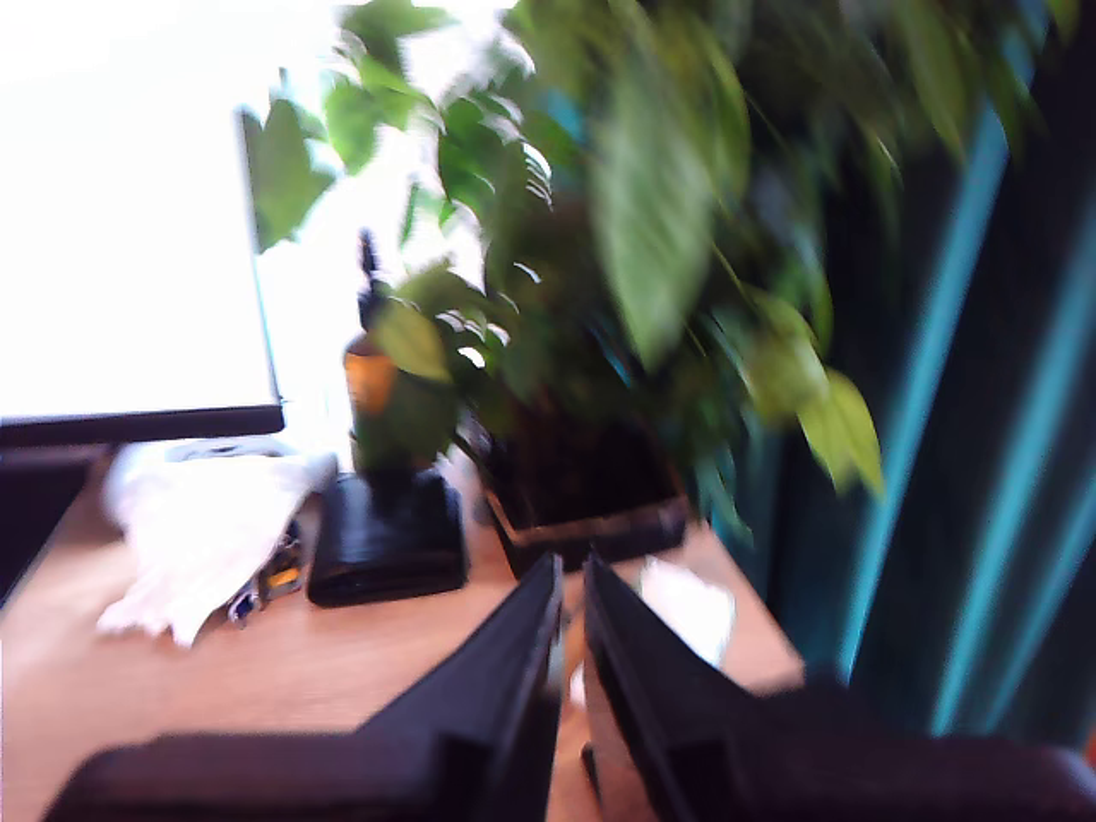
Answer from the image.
(1) Camera distance of the potted plant?
[1] 22 cm
[2] 14 cm
Solution: 1
(2) teleop here, will the black wallet seen at (389, 543) fit between the pads at 4.7 cm open?
[1] No
[2] Yes
Solution: 1
(3) What's the camera depth reading for the black wallet seen at (389, 543)?
[1] 49 cm
[2] 204 cm
[3] 416 cm
[4] 100 cm
Solution: 1
